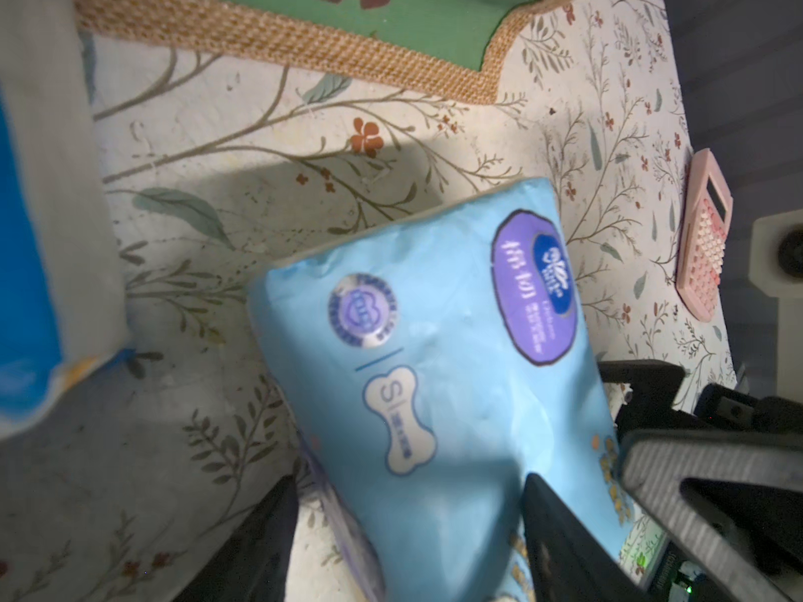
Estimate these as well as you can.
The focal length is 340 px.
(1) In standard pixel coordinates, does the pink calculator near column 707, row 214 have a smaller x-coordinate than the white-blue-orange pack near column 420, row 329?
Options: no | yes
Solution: no
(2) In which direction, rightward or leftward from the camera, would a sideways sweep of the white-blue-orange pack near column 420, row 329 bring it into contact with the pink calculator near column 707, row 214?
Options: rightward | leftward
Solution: rightward
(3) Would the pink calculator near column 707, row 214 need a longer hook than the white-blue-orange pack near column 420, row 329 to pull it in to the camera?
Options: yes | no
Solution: yes
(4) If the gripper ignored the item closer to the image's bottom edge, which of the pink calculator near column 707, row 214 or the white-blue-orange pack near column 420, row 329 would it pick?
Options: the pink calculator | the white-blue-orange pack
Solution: the pink calculator
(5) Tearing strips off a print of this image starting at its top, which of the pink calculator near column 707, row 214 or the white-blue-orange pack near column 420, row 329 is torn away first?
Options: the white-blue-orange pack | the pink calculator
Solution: the pink calculator
